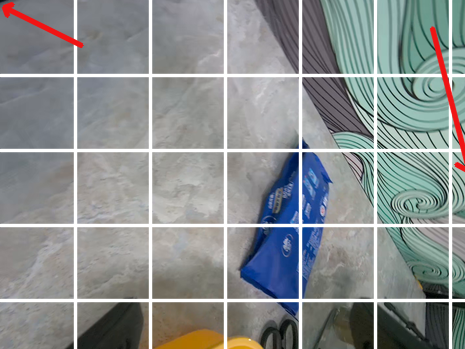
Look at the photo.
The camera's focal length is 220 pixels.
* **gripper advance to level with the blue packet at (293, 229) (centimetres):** 18.0
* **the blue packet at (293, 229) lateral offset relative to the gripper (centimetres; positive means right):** +6.5
